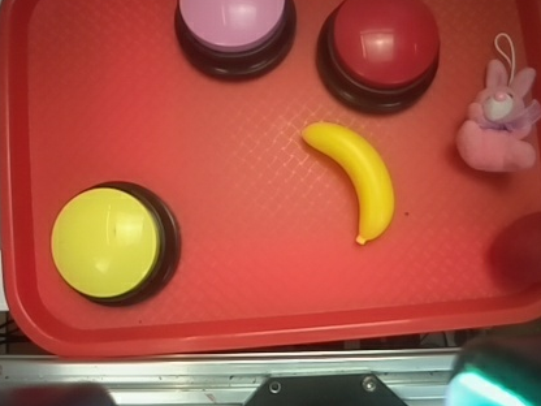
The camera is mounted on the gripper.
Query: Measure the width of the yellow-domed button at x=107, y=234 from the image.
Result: 7.0 centimeters
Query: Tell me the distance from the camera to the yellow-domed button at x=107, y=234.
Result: 26.8 centimeters
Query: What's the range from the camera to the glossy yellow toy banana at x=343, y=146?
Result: 28.3 centimeters
